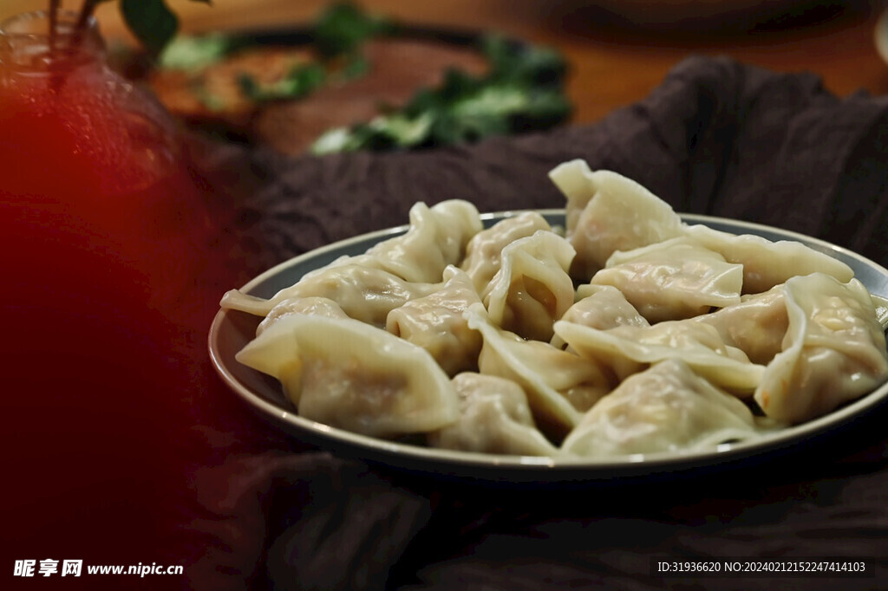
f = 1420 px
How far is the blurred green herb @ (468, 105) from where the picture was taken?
780 millimetres.
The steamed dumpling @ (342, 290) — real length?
72 millimetres.
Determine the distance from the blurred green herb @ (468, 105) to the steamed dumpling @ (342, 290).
331 millimetres.
